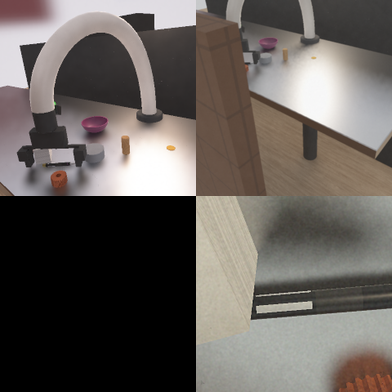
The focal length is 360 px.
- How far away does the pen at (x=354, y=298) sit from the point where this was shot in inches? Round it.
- 5in
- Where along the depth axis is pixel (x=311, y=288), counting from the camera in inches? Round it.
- 5in
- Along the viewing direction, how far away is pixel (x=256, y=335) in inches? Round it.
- 5in
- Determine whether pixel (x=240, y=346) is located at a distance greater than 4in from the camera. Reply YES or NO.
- YES
